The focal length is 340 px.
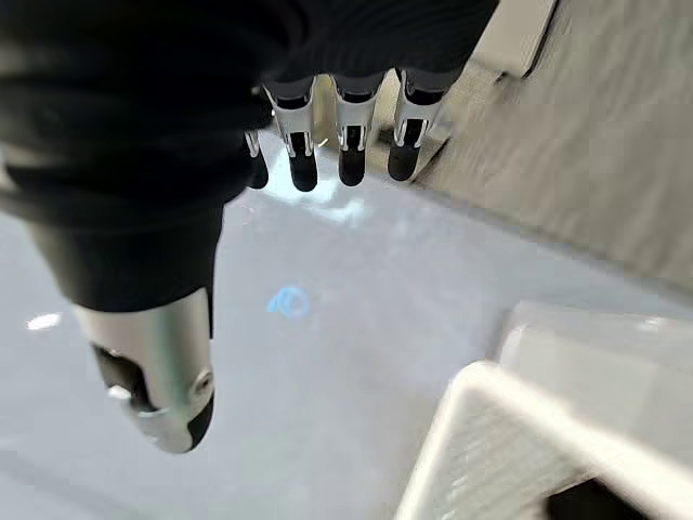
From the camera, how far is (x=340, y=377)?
0.503 m

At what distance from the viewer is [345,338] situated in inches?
19.95

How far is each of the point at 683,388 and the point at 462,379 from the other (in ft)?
0.542

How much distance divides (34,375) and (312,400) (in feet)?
1.454

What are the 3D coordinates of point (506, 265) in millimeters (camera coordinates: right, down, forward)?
(255, -15, 495)

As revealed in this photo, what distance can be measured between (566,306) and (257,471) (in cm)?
50.5

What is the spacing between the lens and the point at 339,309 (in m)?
0.510

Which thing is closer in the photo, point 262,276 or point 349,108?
point 349,108

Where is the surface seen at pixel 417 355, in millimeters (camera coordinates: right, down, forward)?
(127, 116, 497)

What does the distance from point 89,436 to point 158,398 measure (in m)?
0.609

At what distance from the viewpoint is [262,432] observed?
1.661ft

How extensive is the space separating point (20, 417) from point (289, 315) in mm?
454

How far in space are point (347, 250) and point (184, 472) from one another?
1.349 feet

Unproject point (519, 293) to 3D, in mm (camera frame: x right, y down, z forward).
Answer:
(271, 24, 491)

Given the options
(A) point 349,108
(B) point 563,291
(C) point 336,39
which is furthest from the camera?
(B) point 563,291

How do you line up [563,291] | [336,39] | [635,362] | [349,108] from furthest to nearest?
[563,291] > [635,362] > [349,108] > [336,39]

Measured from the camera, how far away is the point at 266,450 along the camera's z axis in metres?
0.505

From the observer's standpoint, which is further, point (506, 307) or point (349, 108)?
point (506, 307)

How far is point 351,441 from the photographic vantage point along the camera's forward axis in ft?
1.628

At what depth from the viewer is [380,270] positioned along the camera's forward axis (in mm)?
510

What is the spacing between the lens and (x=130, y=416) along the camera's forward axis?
7.0 centimetres

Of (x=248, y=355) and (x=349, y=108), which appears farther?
(x=248, y=355)

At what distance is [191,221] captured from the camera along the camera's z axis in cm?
5.6
